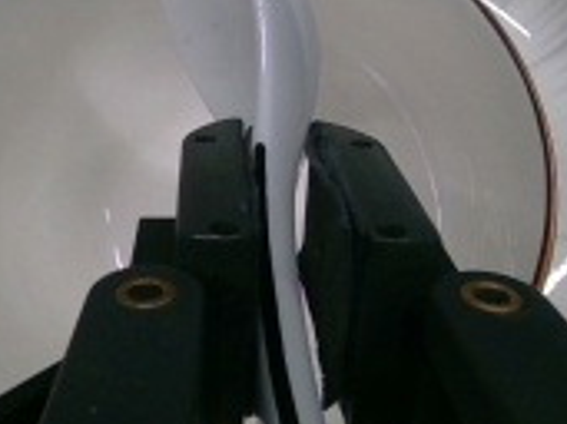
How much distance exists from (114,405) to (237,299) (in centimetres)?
2.5

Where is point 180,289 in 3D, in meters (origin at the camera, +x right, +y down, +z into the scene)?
(-0.011, 0.008, 0.075)

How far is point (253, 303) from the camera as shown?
8.4 centimetres

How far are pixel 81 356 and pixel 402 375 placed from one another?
0.125 feet

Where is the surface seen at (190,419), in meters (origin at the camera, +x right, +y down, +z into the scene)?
(-0.008, 0.017, 0.060)

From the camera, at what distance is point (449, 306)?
75mm

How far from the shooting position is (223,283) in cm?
8.2

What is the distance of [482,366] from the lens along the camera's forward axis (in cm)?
6.7

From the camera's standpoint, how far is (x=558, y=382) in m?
0.07

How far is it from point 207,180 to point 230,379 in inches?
1.02

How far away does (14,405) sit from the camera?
69mm

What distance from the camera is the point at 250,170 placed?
105mm

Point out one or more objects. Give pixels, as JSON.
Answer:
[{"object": "cream bowl", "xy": [44, 120]}]

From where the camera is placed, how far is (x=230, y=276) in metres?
0.08
